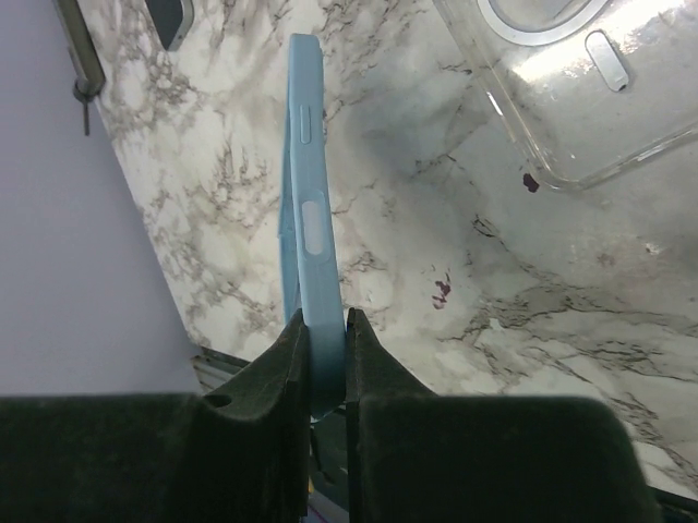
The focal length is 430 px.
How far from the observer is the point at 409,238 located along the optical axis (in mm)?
240

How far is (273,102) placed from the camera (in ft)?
0.96

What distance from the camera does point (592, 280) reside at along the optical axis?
6.66 inches

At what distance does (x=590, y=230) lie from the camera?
16.3 cm

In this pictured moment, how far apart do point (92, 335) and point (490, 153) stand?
690mm

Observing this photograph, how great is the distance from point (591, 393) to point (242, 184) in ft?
0.99

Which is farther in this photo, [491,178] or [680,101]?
[491,178]

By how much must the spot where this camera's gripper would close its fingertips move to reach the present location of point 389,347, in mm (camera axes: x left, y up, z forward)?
(-31, -36, 141)

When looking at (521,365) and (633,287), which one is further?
(521,365)

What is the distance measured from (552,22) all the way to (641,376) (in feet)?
0.45

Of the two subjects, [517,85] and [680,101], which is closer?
[680,101]

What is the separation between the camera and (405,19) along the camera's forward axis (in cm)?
19.2

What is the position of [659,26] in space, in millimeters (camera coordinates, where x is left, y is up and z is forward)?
(-92, 72, 127)

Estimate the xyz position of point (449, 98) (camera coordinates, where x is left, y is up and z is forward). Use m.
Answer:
(-0.043, 0.074, 0.189)

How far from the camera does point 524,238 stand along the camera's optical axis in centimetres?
18.6

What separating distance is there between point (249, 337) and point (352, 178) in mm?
299

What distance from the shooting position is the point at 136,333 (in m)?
0.70

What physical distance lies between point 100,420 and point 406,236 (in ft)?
0.71

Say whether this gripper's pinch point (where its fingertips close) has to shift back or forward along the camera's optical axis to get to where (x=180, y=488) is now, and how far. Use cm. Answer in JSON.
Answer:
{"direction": "back", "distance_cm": 11.2}

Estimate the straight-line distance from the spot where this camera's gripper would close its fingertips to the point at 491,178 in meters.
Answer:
0.10

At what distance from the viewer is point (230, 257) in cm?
45.0

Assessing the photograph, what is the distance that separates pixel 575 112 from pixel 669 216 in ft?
0.16

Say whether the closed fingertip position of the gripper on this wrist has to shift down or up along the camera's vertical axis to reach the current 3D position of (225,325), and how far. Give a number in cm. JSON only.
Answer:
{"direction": "down", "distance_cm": 5.8}

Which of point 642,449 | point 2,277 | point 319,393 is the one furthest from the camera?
point 2,277

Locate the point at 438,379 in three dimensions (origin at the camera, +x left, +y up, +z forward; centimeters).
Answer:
(-5.3, -7.1, 26.3)

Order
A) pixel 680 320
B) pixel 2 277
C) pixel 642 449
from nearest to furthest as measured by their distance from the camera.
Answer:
pixel 680 320 < pixel 642 449 < pixel 2 277

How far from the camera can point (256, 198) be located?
0.36 meters
